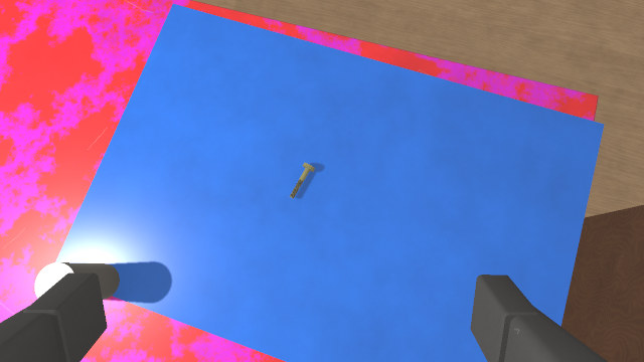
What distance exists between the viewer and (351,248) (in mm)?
383

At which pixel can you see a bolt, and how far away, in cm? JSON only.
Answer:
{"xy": [302, 178], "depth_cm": 39.1}

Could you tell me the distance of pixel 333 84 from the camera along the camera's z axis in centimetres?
41.9

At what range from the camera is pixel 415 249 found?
14.95 inches

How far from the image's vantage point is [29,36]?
450mm

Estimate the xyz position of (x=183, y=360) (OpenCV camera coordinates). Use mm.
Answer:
(-124, 162, 371)

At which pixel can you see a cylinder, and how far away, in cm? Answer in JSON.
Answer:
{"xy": [59, 269], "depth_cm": 32.7}

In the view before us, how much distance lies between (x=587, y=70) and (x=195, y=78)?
1.426 metres

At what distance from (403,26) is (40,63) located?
1244 millimetres

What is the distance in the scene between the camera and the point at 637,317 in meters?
0.629

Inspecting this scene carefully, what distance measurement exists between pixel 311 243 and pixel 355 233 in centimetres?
4.2

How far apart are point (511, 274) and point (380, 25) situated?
126.2 centimetres

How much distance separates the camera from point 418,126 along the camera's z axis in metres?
0.405

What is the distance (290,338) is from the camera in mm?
369

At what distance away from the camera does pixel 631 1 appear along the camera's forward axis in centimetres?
143.2

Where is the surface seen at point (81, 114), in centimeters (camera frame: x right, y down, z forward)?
(-25.0, -6.9, 42.8)

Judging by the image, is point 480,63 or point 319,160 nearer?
point 319,160

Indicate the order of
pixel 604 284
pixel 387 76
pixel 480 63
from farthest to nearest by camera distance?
pixel 480 63, pixel 604 284, pixel 387 76

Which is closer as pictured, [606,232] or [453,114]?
[453,114]
